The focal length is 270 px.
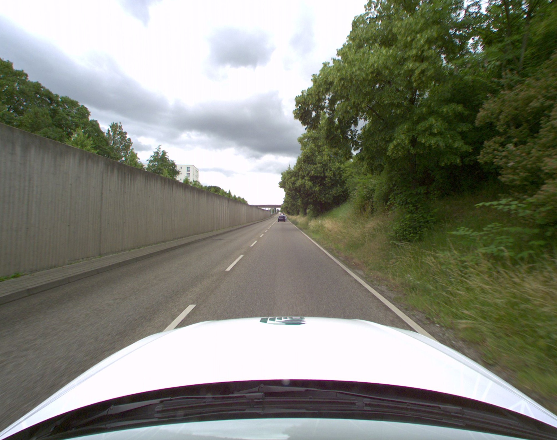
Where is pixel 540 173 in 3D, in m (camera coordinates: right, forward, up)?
(4.08, 4.26, 0.72)

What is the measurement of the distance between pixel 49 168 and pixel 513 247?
10.3 metres

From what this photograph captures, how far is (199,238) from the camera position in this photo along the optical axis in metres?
17.1

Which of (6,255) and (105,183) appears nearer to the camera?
(6,255)

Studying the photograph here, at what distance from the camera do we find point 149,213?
12430mm

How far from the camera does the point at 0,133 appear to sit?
5.73 metres

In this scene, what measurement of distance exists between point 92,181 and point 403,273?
9252mm

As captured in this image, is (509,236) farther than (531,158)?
Yes

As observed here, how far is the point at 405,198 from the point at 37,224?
33.3 ft

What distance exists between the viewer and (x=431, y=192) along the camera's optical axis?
10463 millimetres

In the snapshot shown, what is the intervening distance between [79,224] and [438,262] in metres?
9.48

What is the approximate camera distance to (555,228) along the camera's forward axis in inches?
155

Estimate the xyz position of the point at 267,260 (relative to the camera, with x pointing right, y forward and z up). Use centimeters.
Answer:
(-39, 924, -134)

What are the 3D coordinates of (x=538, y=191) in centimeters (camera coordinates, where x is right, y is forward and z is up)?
(349, 367, 38)

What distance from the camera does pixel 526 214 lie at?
4.21m

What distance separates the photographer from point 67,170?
7602 millimetres

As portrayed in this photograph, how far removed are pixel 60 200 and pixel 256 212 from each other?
5679 centimetres

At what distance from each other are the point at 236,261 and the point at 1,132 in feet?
21.1

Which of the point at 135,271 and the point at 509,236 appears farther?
the point at 135,271

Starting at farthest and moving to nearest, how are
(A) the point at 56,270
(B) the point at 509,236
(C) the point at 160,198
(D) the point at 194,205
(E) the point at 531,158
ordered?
(D) the point at 194,205 → (C) the point at 160,198 → (A) the point at 56,270 → (B) the point at 509,236 → (E) the point at 531,158

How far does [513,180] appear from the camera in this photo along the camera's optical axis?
473 centimetres

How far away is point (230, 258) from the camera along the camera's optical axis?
9.85 m

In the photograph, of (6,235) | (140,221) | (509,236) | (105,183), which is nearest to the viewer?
(509,236)
